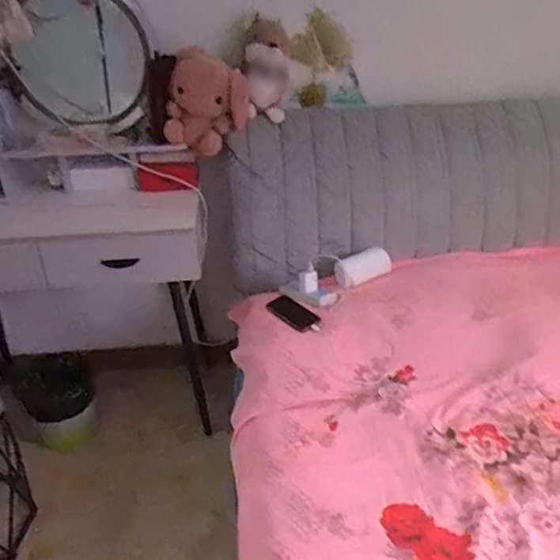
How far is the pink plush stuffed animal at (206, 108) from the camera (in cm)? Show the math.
Opposite edges: (200, 48), (200, 156)
Actual size: about 26.2 cm
Size in the image = 156 - 48 = 108 px
Focal length: about 560 px
Distance = focal length * actual size / size in the image = 560 * 26.2 / 108 = 135.9 cm
